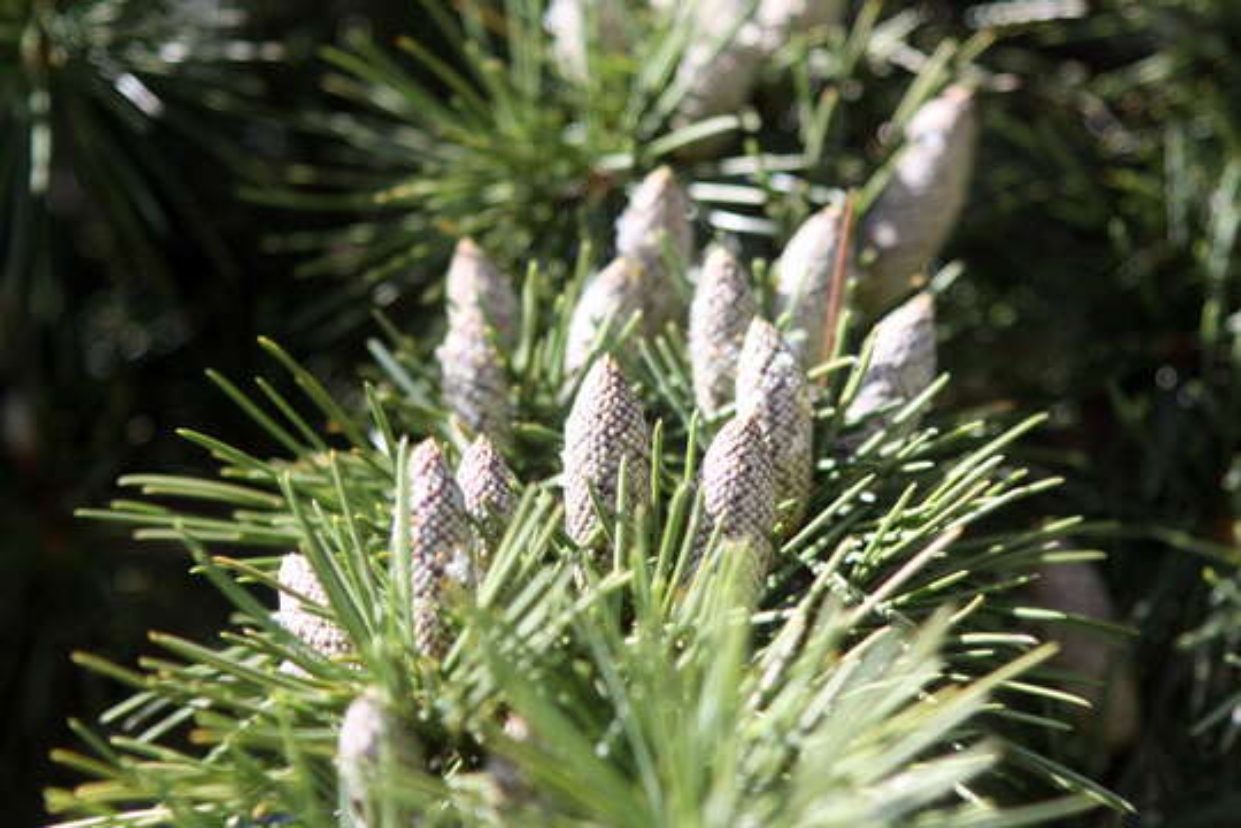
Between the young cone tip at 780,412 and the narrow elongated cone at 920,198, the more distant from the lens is the narrow elongated cone.
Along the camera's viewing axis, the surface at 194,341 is 47 centimeters out.
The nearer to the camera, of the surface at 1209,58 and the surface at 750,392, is the surface at 750,392.
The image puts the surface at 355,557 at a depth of 27 centimeters.
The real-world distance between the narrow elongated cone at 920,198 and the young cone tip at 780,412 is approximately 8 centimeters.
